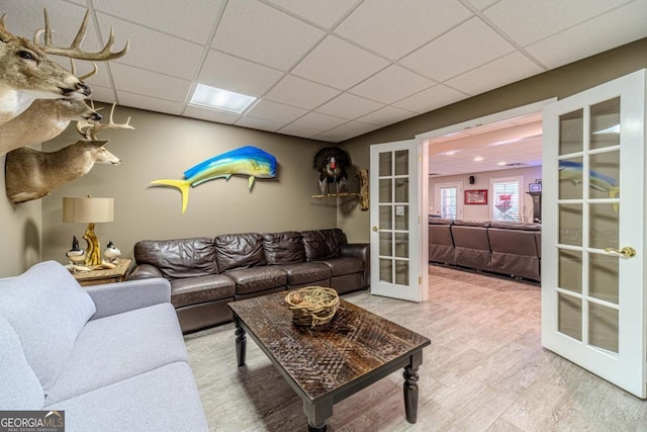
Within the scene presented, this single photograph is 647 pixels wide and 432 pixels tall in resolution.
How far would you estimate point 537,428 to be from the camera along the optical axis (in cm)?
141

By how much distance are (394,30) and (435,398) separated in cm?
242

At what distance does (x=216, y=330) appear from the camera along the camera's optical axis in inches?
103

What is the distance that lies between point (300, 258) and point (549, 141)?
3068 millimetres

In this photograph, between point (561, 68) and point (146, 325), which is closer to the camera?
point (146, 325)

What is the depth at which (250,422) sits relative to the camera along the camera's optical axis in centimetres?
147

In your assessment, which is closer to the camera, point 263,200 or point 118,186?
point 118,186

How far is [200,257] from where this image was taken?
3.11m

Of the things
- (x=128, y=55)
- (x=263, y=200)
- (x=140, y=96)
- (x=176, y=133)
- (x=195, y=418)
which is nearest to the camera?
(x=195, y=418)

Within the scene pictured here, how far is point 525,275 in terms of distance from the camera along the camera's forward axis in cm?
407

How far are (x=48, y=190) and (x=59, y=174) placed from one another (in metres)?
0.16

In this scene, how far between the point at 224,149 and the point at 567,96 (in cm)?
371

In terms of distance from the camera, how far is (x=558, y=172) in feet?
6.91

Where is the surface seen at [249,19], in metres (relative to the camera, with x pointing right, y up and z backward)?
(-0.46, 1.22, -1.60)

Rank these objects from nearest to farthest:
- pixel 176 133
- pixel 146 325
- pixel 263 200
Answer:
1. pixel 146 325
2. pixel 176 133
3. pixel 263 200

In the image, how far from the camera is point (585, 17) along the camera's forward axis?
1603 mm

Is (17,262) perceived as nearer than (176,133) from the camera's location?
Yes

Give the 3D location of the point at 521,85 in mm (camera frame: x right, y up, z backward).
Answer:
(1876, 1238, -2438)

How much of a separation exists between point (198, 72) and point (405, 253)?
3106 mm

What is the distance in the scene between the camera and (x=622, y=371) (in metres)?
1.70

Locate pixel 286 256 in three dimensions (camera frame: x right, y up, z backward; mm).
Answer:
(-533, -584, -3709)

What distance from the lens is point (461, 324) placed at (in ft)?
8.82

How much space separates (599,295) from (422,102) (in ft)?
7.63
